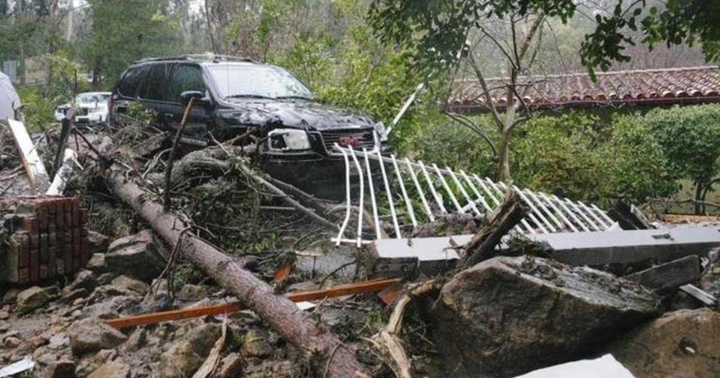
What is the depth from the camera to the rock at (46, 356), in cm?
394.3
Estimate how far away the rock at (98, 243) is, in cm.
594.1
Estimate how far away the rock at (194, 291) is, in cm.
480.1
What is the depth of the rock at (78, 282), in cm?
521.9
